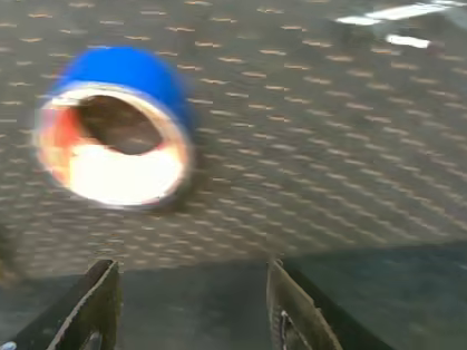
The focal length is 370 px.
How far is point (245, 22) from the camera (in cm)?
20.7
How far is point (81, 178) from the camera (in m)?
0.239
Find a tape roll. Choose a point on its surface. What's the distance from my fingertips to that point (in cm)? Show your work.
Where the fingertips would meet: at (194, 265), depth ≈ 9.9 cm
Tape roll: at (114, 122), depth ≈ 25.7 cm
Forward = object depth − fingertip depth = 25.7 − 9.9 = 15.8 cm
Right of the fingertips ≈ -5.6 cm
Down from the fingertips ≈ -5.2 cm
Distance = √(forward² + right² + down²) = √(15.8² + (-5.6)² + (-5.2)²) = 17.6 cm
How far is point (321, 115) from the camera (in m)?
0.245
